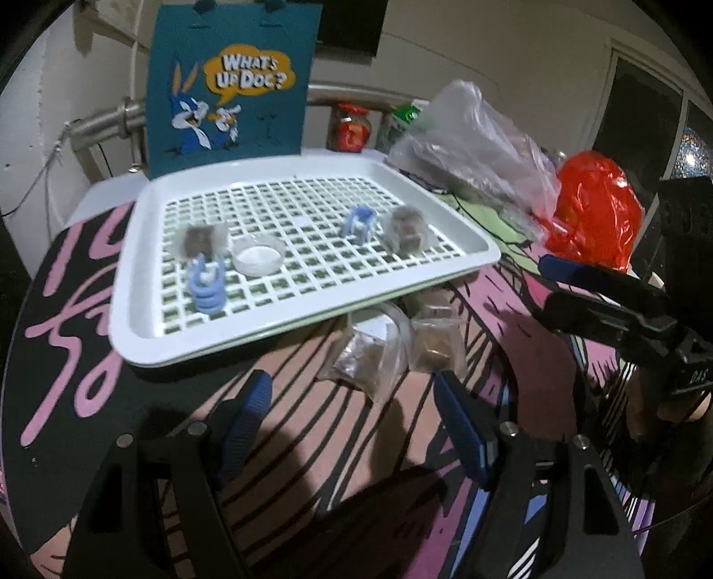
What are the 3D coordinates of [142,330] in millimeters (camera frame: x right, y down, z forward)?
(-124, 17, 125)

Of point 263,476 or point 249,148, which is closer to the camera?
point 263,476

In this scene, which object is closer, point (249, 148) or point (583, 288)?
point (583, 288)

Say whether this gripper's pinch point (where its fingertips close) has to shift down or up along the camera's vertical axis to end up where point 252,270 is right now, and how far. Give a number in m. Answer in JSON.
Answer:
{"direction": "up", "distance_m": 0.056}

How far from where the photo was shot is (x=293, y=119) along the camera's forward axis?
14.43 inches

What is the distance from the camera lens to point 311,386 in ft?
0.49

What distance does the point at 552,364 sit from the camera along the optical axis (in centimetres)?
18.9

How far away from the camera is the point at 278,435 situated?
0.12m

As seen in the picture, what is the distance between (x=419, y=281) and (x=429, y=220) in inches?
6.02

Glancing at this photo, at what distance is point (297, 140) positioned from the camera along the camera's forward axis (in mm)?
395

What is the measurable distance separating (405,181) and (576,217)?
0.30 m

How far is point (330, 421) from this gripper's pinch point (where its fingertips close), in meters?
0.03

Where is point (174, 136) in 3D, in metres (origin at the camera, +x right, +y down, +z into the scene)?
(-0.267, -0.244, 0.287)

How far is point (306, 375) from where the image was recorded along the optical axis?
0.502 feet

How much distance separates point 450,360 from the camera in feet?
0.53

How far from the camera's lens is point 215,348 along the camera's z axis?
11.8cm

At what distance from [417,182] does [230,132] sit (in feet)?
1.04

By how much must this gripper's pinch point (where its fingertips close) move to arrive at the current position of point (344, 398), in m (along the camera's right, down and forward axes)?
(-0.005, 0.020, 0.017)

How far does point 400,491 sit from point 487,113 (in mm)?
506

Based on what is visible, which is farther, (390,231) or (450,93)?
(450,93)

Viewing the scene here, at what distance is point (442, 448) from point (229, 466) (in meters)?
0.12

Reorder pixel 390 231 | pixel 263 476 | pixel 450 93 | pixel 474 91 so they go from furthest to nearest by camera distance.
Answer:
pixel 450 93 > pixel 474 91 > pixel 390 231 > pixel 263 476

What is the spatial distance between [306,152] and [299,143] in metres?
0.07

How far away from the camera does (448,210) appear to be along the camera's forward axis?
0.28m

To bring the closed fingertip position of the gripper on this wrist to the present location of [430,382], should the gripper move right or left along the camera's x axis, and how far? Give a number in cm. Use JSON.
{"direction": "right", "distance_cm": 4.9}

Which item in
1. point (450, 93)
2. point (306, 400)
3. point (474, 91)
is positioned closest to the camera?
point (306, 400)

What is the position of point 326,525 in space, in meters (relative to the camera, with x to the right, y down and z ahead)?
(-0.013, 0.105, 0.096)
